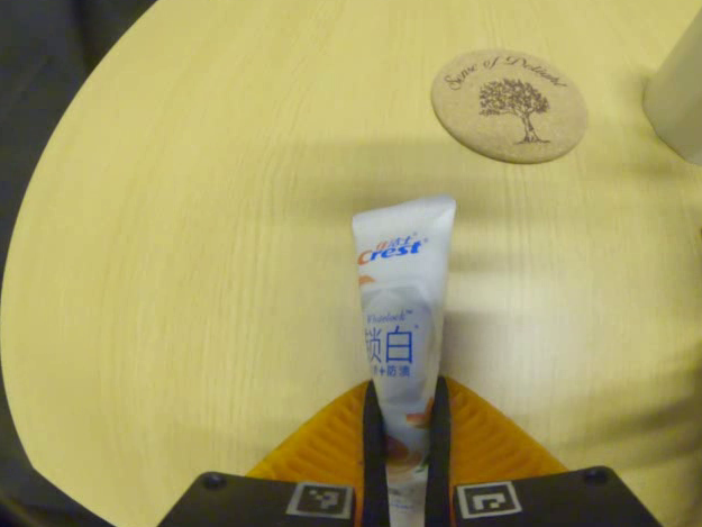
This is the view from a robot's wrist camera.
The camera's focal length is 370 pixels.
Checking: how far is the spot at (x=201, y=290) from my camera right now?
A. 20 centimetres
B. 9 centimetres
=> A. 20 centimetres
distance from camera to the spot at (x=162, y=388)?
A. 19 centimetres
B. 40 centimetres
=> A. 19 centimetres
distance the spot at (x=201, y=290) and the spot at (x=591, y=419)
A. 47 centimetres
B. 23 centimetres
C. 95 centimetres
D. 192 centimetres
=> B. 23 centimetres
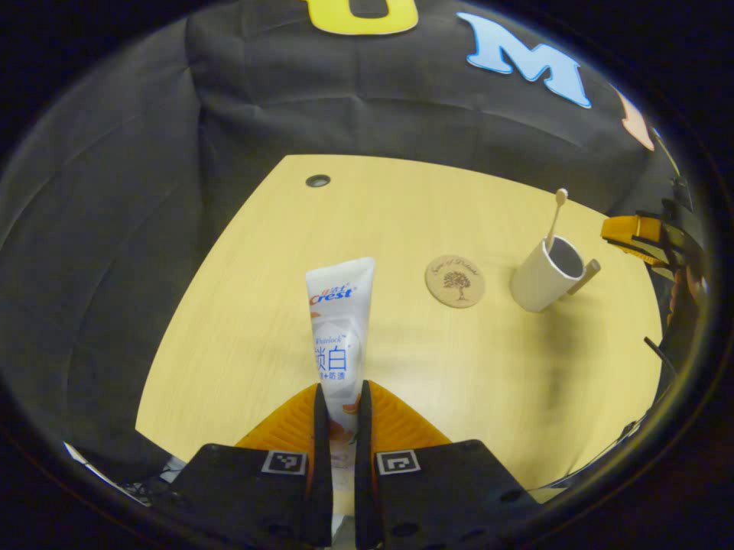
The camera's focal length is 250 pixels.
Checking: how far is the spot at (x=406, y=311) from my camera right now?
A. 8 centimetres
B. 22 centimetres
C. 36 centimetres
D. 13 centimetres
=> C. 36 centimetres
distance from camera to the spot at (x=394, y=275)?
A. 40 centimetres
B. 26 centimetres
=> A. 40 centimetres
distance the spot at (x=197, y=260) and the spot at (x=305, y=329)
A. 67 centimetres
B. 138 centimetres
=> A. 67 centimetres
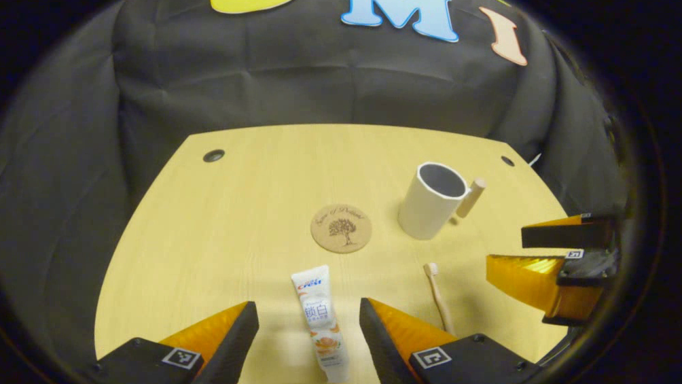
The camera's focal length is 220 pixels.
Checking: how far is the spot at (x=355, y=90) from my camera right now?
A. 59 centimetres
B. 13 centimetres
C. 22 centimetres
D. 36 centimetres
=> A. 59 centimetres
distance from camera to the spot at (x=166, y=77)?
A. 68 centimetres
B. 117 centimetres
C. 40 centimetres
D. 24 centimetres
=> C. 40 centimetres
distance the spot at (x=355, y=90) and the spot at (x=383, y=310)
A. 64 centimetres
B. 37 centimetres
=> A. 64 centimetres
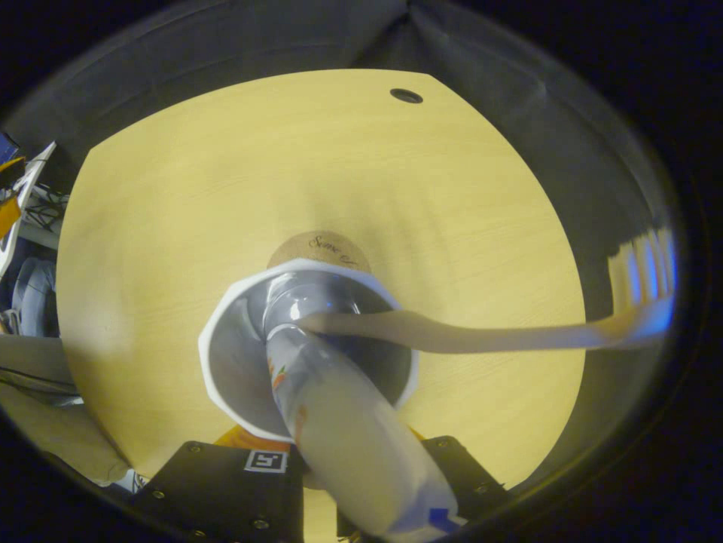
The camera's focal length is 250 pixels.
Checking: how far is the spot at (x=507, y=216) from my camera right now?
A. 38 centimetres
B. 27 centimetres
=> B. 27 centimetres
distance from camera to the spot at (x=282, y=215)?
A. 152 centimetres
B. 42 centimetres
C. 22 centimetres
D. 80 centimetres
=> C. 22 centimetres
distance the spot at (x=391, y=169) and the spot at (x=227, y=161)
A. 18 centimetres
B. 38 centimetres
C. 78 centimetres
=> A. 18 centimetres
